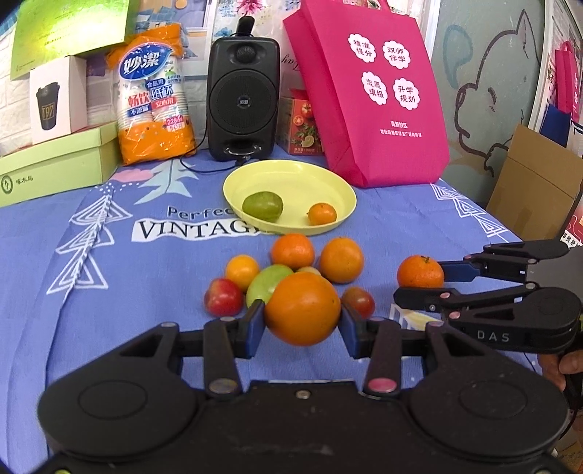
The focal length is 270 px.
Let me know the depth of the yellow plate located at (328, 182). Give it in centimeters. Roughly 42.3 centimeters from the viewpoint.
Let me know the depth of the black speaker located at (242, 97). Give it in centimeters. Roughly 40.7 centimeters from the viewpoint.
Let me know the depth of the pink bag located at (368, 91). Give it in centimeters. Roughly 43.0 centimeters from the viewpoint.
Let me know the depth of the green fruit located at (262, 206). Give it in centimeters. Roughly 30.7 centimeters from the viewpoint.
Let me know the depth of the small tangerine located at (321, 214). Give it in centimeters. Roughly 31.7 centimeters from the viewpoint.
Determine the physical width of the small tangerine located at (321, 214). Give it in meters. Just about 0.034 meters.
